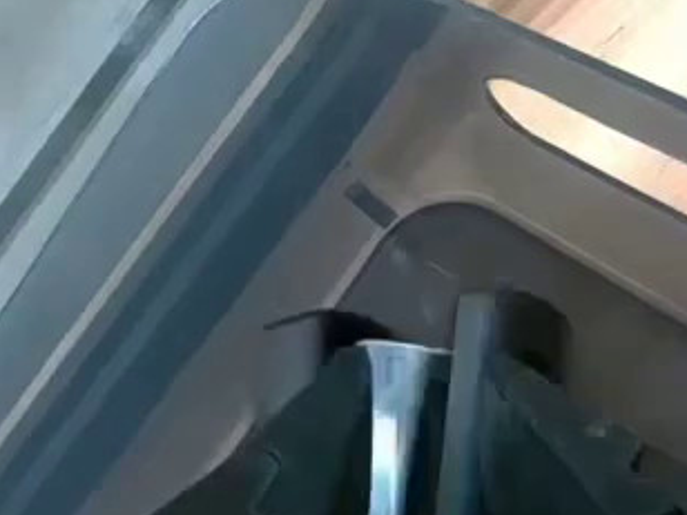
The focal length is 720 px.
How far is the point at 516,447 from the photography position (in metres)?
0.08

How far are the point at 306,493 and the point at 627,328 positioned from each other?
11.5cm

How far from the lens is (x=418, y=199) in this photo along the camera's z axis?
18.2 centimetres

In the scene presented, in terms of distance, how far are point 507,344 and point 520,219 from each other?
7.4cm

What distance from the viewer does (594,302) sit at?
161 millimetres

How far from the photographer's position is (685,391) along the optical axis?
0.15 metres

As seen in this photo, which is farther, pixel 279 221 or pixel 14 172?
pixel 14 172

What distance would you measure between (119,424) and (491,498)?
4.86 inches

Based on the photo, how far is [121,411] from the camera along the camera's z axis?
0.19 meters

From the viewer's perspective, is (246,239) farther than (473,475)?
Yes

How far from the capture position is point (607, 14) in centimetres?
17.6

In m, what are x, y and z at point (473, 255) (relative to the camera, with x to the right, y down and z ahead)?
(0.032, -0.001, 0.174)

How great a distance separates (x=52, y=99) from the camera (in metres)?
1.46

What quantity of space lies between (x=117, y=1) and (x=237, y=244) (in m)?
1.44

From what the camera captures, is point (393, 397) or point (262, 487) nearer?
point (262, 487)

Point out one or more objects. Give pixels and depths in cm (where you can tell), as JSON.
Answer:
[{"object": "bright metal strip", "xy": [389, 462], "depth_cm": 9.2}, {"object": "bin", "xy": [308, 161]}]

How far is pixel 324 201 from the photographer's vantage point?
186 mm

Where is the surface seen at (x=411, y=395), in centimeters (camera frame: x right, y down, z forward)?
(0.9, 1.8, 9.6)
